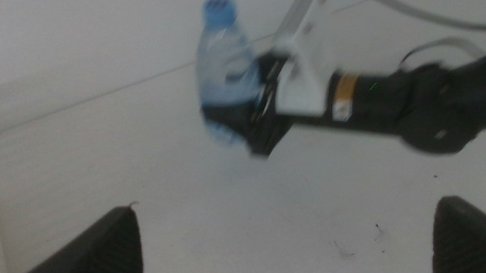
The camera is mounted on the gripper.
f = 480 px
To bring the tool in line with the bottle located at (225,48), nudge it left.
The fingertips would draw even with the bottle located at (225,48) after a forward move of 35.5 centimeters.
